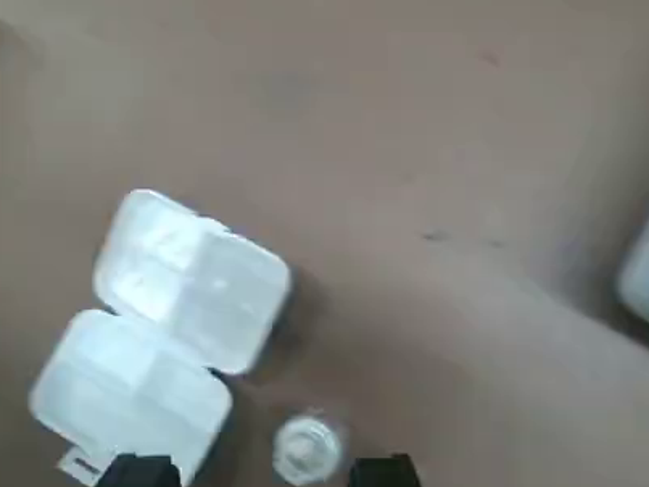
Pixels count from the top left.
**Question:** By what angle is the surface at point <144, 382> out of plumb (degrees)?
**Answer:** 86°.

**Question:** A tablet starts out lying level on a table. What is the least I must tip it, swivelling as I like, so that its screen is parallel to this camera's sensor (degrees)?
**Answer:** 11°.

